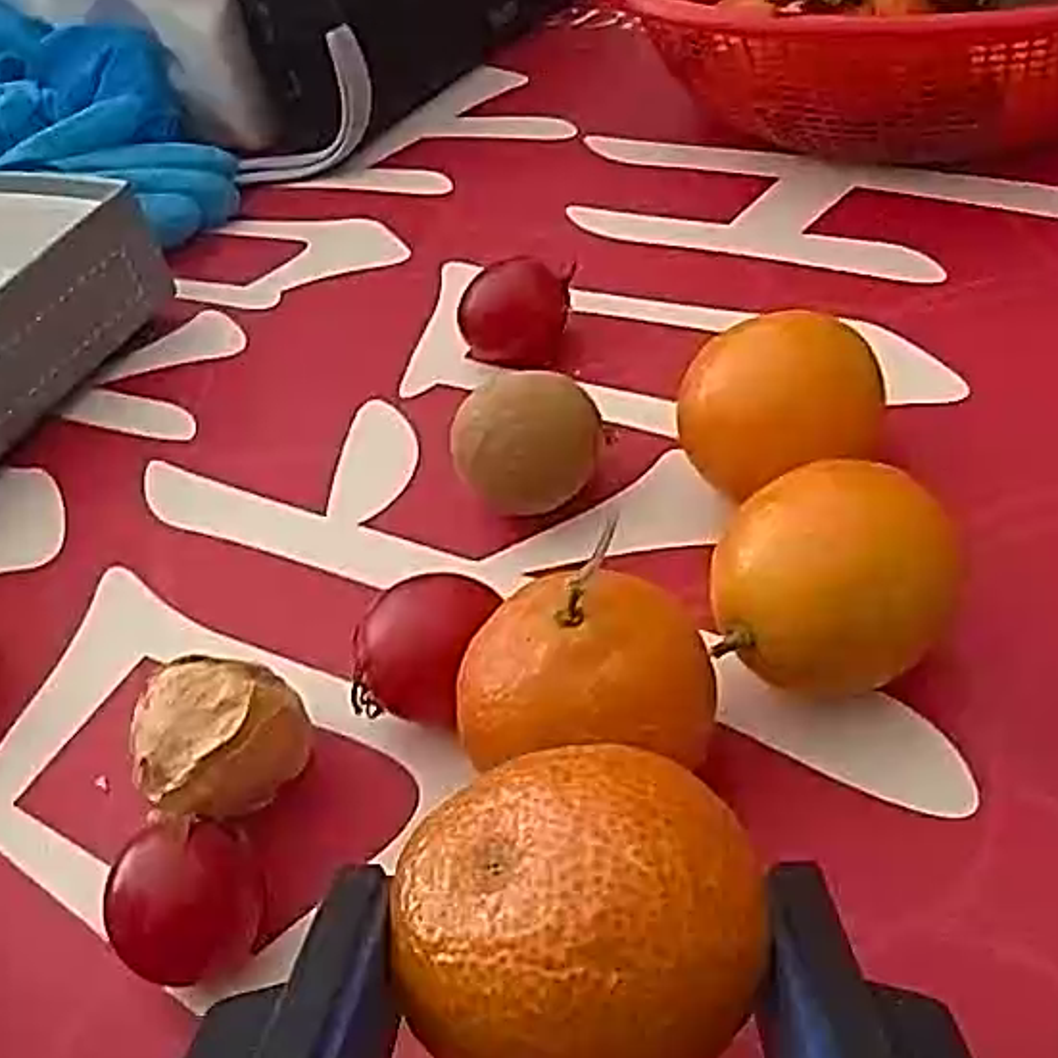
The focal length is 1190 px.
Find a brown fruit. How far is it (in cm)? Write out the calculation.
Position in the image: (527, 444)
Edges: (476, 493), (581, 389)
Size in pixels = √((581 − 476)² + (493 − 389)²) = 148 px
Physical size ≈ 2.5 cm
Depth = focal length × physical size / size in pixels = 1190 × 2.5 / 148 = 20.1 cm
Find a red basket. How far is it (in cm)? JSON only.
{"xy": [847, 89], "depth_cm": 24.6}
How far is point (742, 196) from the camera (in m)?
0.279
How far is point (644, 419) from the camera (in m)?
0.226
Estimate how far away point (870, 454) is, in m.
0.189
